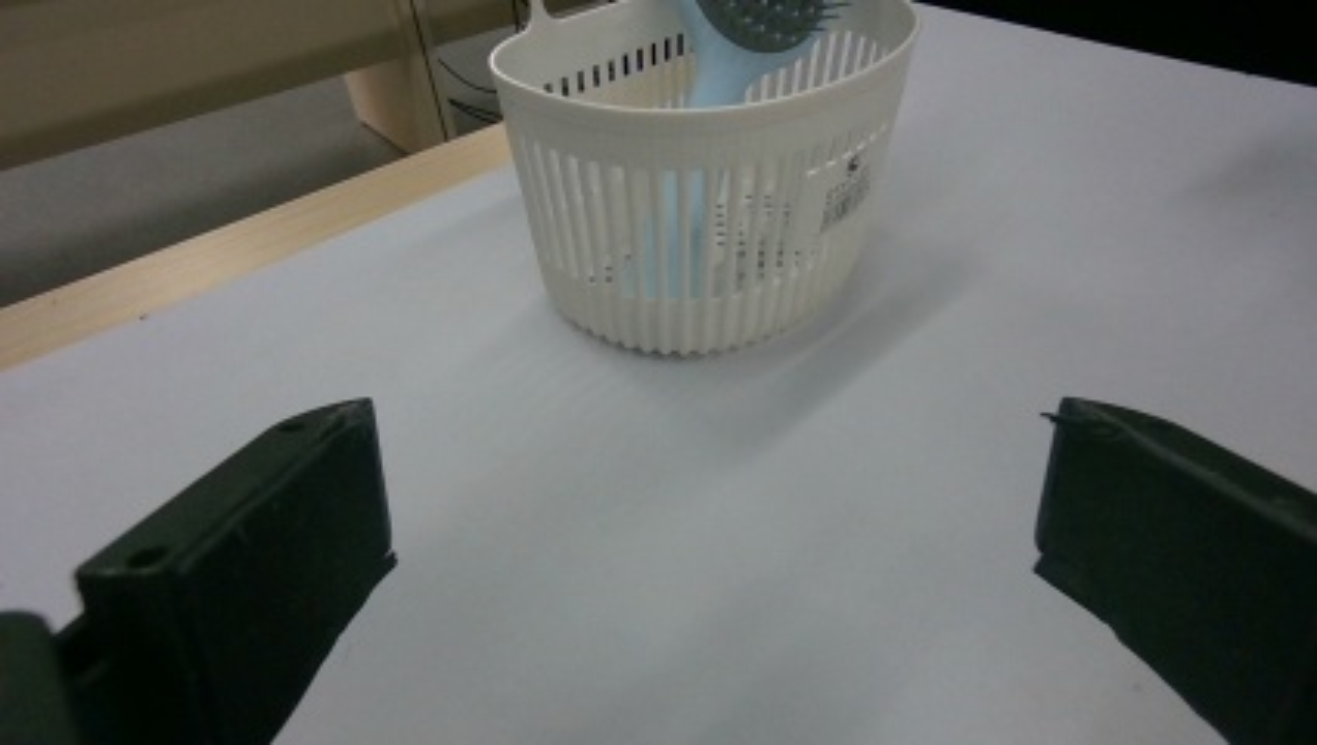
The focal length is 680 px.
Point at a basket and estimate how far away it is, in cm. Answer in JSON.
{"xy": [706, 194], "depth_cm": 20.9}
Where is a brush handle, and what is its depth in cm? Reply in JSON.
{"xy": [722, 76], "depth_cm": 26.0}
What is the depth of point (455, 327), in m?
0.286
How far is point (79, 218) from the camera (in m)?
1.708
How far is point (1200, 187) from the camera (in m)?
0.353
